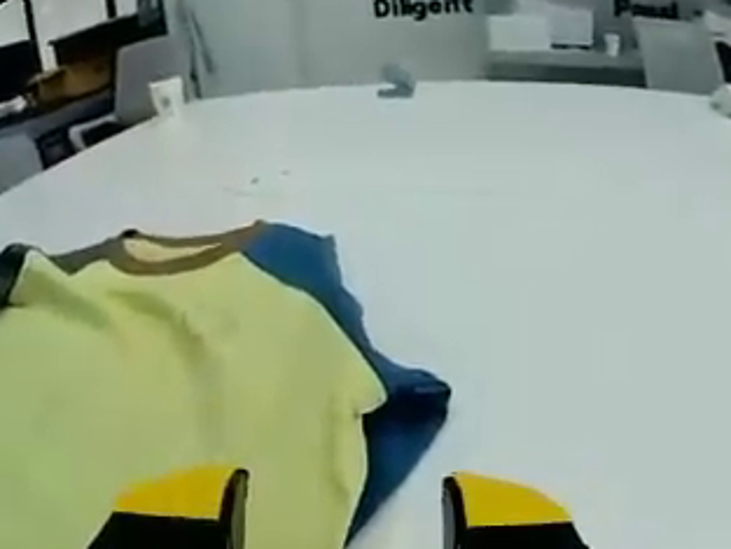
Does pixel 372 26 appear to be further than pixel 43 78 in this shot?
Yes

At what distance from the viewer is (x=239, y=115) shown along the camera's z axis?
0.846 meters

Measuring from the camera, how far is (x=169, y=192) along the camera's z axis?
501mm

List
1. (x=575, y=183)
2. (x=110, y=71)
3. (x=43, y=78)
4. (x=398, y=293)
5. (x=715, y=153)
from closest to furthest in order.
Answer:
(x=398, y=293), (x=575, y=183), (x=715, y=153), (x=43, y=78), (x=110, y=71)

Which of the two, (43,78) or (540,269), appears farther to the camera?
(43,78)

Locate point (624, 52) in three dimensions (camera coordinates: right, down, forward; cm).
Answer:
(106.8, -87.6, 165.7)

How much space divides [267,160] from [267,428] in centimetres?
42.0

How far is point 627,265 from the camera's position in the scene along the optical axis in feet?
0.965

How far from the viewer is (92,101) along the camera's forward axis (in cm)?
200.3

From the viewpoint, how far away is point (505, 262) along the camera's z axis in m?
0.314

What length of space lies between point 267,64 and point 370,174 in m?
2.215

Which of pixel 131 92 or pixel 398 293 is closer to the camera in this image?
pixel 398 293

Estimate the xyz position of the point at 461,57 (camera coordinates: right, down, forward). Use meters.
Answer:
(0.525, -1.145, 2.416)

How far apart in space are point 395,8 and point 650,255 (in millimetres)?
2491

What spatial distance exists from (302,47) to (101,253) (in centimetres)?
237.7

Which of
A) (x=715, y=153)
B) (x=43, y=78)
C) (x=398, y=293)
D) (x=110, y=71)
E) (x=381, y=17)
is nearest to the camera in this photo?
(x=398, y=293)

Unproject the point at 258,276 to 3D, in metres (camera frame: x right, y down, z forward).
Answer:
(-0.069, 0.002, 0.313)

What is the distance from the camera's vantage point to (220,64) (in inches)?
95.23

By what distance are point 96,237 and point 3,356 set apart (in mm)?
192

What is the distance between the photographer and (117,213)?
465mm

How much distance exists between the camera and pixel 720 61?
57.38 inches

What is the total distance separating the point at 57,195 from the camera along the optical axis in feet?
1.848

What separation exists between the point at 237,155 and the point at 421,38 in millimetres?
2175
